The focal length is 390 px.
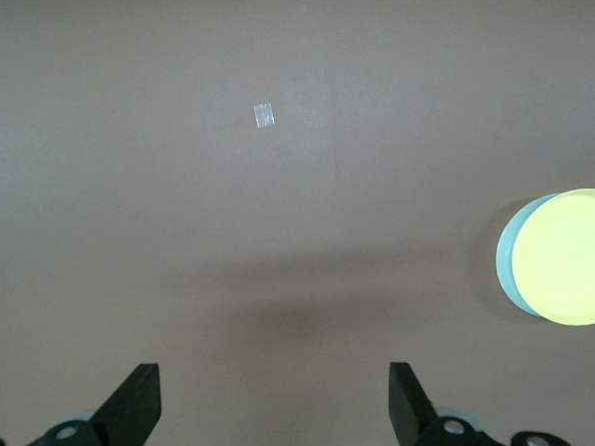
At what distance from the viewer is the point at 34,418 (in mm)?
609

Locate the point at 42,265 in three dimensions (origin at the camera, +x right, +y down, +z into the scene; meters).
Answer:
(-0.379, 0.063, 0.574)

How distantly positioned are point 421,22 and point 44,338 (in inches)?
28.02

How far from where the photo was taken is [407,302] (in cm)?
56.4

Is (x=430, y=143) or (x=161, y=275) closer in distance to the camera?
(x=430, y=143)

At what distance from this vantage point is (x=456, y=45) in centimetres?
51.5

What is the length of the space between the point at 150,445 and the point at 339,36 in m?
0.67

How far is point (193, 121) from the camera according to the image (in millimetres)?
539

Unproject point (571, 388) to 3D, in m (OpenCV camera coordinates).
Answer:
(0.410, 0.248, 0.575)

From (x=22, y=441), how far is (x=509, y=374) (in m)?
0.76

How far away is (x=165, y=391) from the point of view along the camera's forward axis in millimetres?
594

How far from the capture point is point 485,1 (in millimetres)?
506

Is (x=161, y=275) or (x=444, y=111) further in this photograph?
(x=161, y=275)

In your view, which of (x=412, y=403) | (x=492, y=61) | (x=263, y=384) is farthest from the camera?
(x=263, y=384)

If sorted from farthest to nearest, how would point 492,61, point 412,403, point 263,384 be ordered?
1. point 263,384
2. point 492,61
3. point 412,403

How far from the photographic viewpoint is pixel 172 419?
1.975ft

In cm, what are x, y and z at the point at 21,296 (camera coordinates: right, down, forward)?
(-41.6, 11.1, 58.2)

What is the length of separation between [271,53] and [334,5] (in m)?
0.10

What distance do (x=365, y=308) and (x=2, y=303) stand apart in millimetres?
547

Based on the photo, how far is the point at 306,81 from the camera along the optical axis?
527mm

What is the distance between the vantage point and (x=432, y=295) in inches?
22.12

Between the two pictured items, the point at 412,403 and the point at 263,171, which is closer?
the point at 412,403

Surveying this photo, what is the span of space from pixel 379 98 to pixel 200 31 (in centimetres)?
25.9
